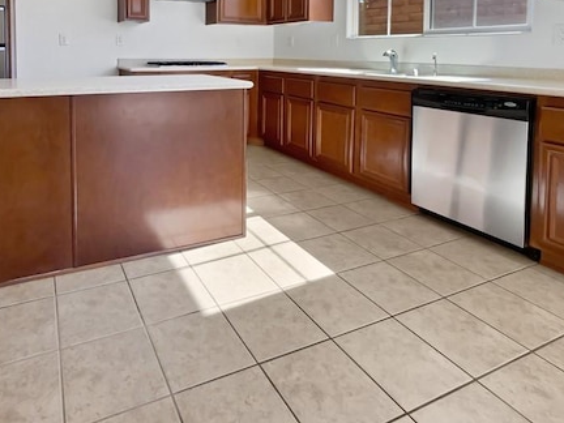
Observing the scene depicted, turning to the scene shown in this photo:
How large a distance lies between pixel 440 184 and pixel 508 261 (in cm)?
65

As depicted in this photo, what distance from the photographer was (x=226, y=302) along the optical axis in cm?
223

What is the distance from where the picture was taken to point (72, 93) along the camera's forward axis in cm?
227

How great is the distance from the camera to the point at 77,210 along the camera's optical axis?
8.04 ft

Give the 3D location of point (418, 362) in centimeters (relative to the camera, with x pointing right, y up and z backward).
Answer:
(46, -51, -181)

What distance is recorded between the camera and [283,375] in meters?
1.74

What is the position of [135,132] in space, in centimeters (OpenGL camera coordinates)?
(-72, 39, -251)

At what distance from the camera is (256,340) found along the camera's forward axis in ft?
6.38

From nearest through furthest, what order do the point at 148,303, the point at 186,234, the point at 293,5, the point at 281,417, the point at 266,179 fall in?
1. the point at 281,417
2. the point at 148,303
3. the point at 186,234
4. the point at 266,179
5. the point at 293,5

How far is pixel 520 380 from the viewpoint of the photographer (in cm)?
172

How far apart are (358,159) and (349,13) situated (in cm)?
173

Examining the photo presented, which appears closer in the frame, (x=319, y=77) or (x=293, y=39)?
(x=319, y=77)

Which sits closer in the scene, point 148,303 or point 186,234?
point 148,303

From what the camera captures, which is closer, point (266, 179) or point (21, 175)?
point (21, 175)

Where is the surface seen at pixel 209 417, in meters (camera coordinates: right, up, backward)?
(-0.21, -0.59, -1.55)

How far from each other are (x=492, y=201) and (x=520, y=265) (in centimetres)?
37

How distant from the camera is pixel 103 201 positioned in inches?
98.6

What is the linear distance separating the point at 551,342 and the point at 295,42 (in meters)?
4.59

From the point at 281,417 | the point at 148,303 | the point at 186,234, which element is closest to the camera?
the point at 281,417

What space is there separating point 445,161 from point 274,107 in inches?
101

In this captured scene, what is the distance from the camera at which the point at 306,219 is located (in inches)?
130

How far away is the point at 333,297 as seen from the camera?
2.28 m

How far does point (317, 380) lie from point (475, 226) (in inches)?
63.8
